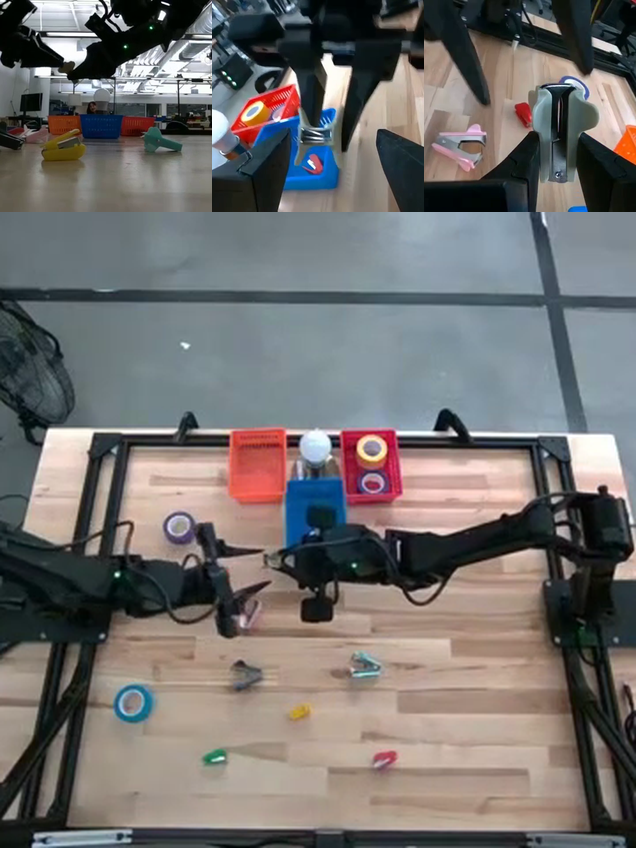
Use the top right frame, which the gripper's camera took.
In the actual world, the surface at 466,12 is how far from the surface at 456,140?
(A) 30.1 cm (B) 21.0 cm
A
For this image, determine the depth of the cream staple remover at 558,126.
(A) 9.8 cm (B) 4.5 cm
A
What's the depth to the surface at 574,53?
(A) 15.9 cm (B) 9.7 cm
B
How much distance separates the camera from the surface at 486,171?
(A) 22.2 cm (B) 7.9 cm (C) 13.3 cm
A
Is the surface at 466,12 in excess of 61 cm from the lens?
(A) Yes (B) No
B
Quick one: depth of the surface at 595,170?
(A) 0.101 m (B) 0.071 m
B
